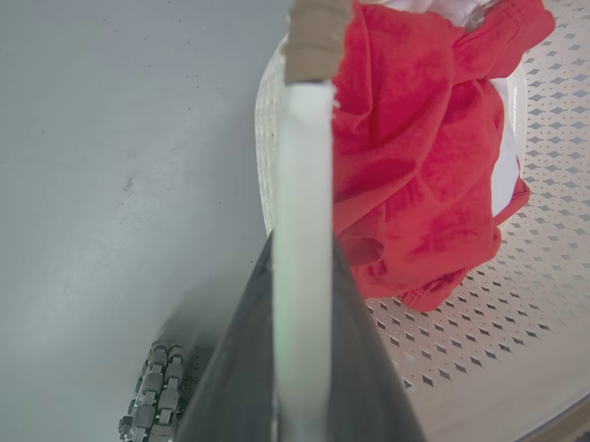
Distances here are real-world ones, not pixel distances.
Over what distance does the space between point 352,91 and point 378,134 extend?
27 millimetres

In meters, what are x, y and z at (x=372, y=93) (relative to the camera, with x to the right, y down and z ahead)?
(0.039, -0.065, 0.149)

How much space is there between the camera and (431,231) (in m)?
0.189

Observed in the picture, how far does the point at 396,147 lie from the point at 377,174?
16 millimetres

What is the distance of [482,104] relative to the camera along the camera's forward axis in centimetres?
16.9

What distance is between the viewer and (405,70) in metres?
0.144

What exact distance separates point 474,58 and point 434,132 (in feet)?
0.200

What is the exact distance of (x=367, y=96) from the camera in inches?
5.75

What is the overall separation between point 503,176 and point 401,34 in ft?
0.452

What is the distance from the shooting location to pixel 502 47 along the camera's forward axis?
17.1 centimetres

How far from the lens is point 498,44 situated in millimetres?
169

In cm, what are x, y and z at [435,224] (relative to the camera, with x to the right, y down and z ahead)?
(9.0, 0.3, 18.8)

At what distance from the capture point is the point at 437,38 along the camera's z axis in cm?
14.7

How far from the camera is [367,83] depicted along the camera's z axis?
14.4 centimetres

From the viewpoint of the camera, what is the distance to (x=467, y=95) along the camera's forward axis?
17.1cm

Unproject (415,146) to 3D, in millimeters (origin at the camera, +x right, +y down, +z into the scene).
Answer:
(61, -38, 149)
